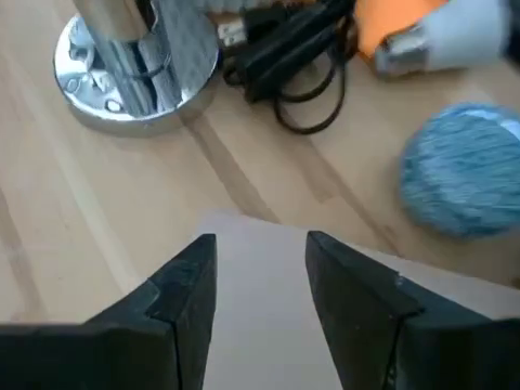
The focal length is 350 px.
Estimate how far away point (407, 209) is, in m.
0.186
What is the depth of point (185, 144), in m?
0.204
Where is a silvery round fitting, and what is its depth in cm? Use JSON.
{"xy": [134, 82], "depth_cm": 19.0}
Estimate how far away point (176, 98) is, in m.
0.198
